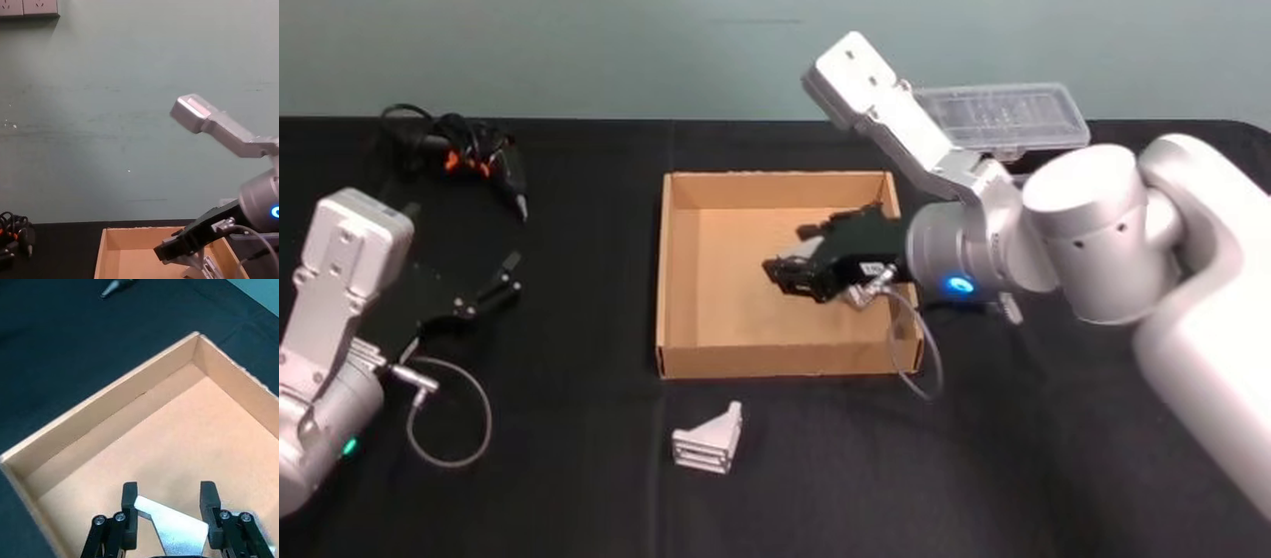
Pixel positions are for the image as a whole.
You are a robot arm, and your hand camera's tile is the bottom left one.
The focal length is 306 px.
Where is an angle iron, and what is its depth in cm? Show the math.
Position in the image: (167, 528)
Edges: (161, 544), (175, 510)
Apparent size = √((175 − 161)² + (544 − 510)²) = 37 px
Real size ≈ 1.6 cm
Distance from the camera = focal length × real size / apparent size = 306 × 1.6 / 37 = 13.2 cm
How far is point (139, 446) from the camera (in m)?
0.265
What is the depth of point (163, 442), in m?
0.268
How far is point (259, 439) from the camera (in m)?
0.278
